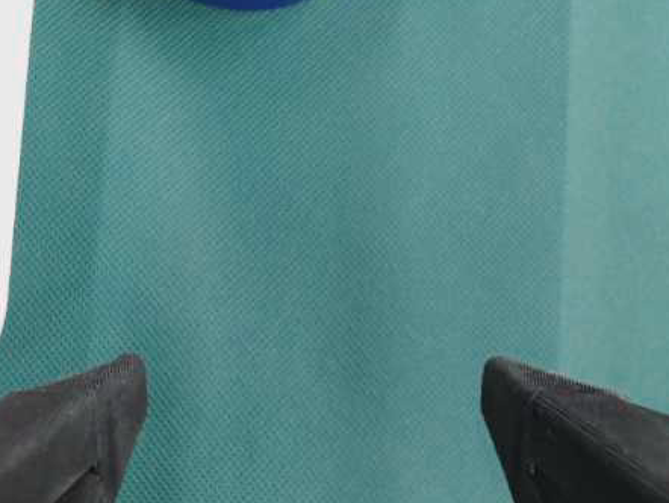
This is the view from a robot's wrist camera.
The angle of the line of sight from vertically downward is 16 deg.
